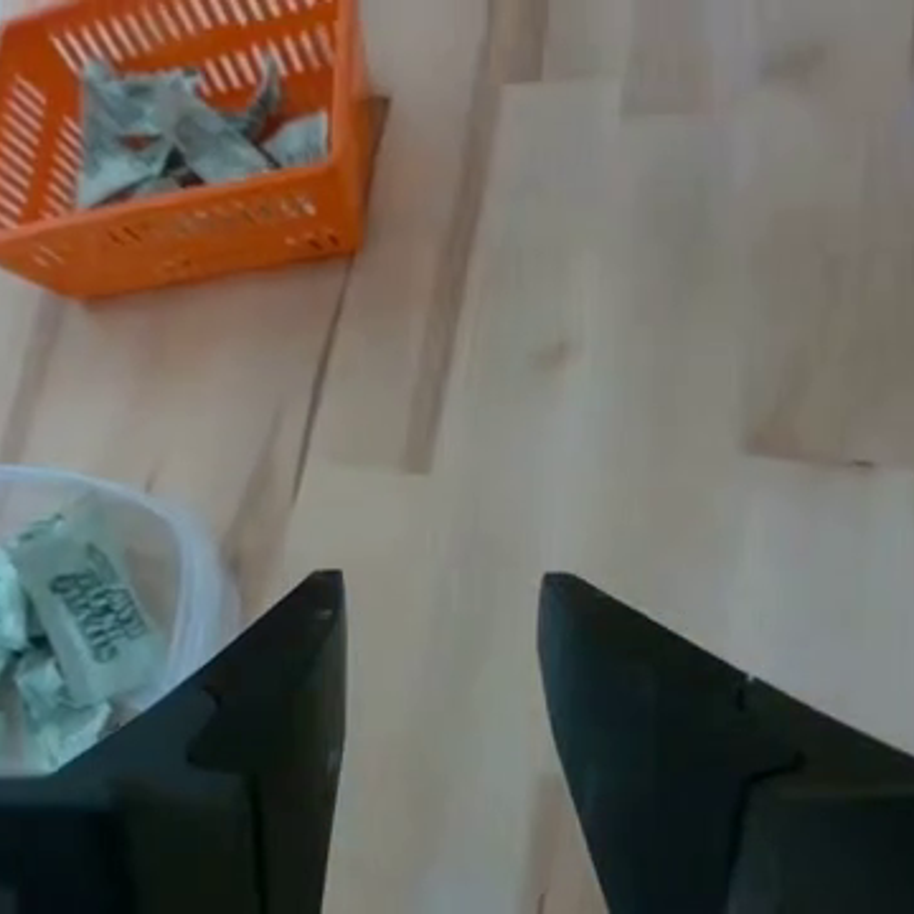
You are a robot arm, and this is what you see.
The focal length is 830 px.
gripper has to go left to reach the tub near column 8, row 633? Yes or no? Yes.
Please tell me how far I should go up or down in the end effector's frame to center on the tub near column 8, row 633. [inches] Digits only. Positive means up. -3
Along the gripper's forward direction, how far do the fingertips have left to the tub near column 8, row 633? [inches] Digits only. 5
